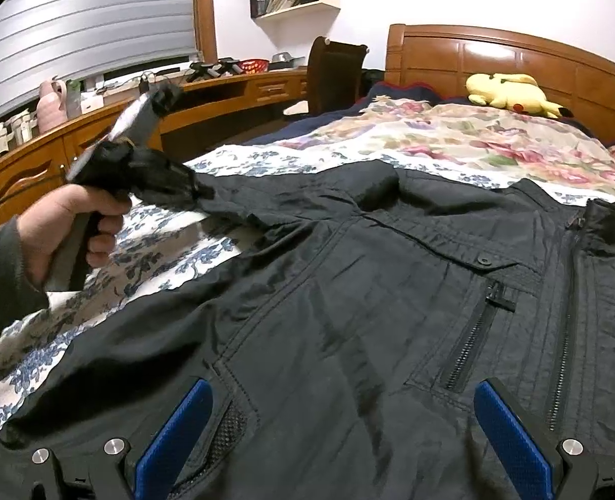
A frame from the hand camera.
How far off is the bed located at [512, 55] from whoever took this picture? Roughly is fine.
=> 113 cm
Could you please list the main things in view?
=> In view are a black jacket, a bed with a wooden headboard, floral bedding, a yellow plush toy, a wooden desk, a chair, a pink jug, window blinds, a hand holding a dark device, and two blue-padded gripper fingers.
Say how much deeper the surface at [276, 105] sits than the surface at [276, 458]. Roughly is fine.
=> 149 cm
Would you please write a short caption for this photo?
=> A black jacket laid out on a bed in a bedroom with wooden furniture.
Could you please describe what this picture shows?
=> A black zippered jacket is spread out on a bed with floral bedding, while a hand on the left holds a dark handheld device near its sleeve and blue-padded gripper fingers show at the bottom edge.
